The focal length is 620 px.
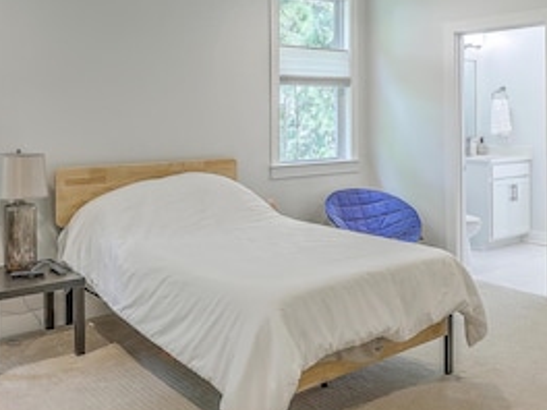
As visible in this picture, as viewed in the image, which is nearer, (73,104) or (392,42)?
(73,104)

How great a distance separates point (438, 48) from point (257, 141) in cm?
171

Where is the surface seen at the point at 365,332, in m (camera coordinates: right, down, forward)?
(0.37, 0.53, 2.81)

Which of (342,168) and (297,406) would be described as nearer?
(297,406)

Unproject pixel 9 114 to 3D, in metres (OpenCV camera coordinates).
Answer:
(-1.61, -0.54, 3.52)

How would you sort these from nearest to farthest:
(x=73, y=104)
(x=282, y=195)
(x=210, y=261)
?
(x=210, y=261), (x=73, y=104), (x=282, y=195)

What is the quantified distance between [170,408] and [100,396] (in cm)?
36

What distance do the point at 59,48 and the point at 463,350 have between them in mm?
3006

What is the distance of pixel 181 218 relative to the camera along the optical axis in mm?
3694

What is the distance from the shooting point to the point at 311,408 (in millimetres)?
3047

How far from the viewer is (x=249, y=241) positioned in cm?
348

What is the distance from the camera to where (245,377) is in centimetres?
246

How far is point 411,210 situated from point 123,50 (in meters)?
2.74

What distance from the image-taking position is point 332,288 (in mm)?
2734

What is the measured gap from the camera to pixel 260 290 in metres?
2.59

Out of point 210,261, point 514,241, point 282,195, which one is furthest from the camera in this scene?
point 514,241

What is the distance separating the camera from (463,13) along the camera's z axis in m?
5.01

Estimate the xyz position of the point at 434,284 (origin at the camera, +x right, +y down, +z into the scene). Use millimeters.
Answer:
(741, 359, 3162)

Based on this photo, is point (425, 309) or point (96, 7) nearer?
point (425, 309)

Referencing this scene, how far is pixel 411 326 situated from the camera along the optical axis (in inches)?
119

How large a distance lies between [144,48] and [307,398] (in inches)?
97.3

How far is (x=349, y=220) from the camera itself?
16.9 ft

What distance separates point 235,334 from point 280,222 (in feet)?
4.84
